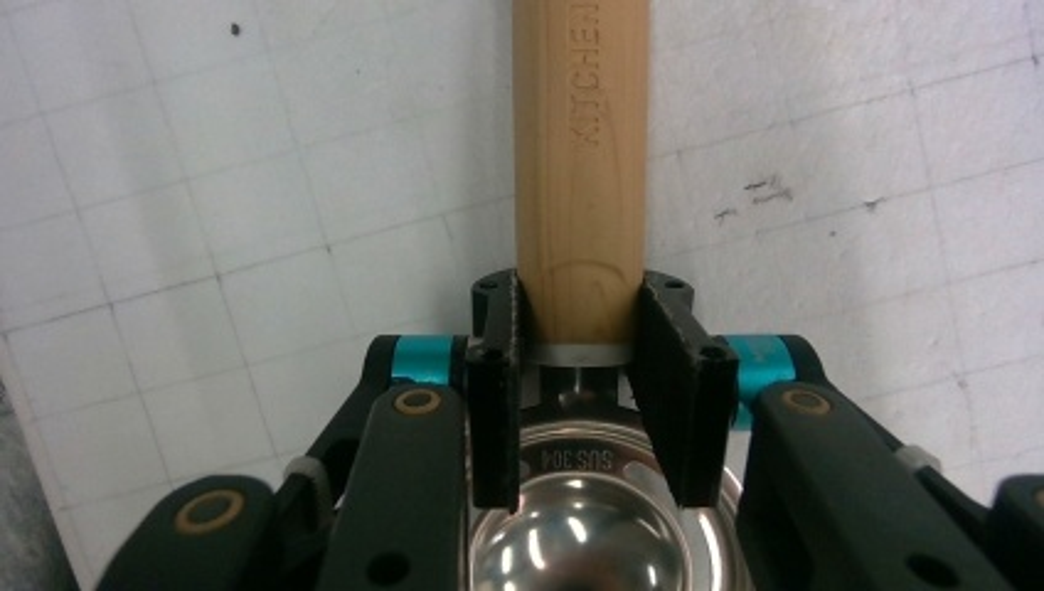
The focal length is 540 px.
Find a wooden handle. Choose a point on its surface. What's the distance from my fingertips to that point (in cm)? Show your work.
Where the fingertips would meet: pixel (563, 326), depth ≈ 11.2 cm
Wooden handle: pixel (582, 38), depth ≈ 8.2 cm
Ahead = object depth − fingertip depth = 8.2 − 11.2 = -3.0 cm
Right of the fingertips ≈ 0.0 cm
Down from the fingertips ≈ -4.6 cm
Distance = √(ahead² + right² + down²) = √((-3.0)² + 0.0² + (-4.6)²) = 5.5 cm
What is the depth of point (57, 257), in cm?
10.9
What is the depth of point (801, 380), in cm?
7.2
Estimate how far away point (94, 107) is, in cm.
10.6
